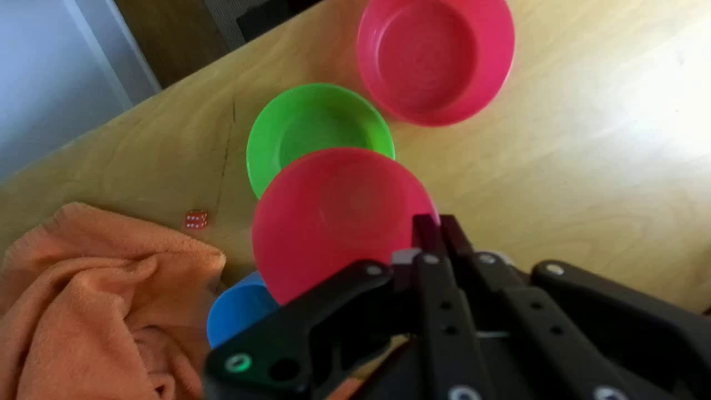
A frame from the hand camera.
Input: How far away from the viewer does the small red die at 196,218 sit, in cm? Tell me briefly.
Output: Looks like 37.2 centimetres.
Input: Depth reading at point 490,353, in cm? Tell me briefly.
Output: Looks like 9.0 centimetres.
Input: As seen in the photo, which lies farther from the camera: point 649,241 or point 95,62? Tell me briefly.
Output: Probably point 95,62.
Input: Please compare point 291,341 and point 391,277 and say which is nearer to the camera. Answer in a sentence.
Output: Point 291,341 is nearer.
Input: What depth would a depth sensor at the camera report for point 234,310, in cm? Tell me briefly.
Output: Roughly 32.5 centimetres.
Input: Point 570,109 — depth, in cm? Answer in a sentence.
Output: It's about 35.8 centimetres away.
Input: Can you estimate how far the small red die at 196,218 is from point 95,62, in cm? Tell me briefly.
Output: Somewhere around 78.7 centimetres.
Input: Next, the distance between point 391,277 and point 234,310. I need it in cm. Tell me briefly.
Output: Roughly 23.8 centimetres in a straight line.
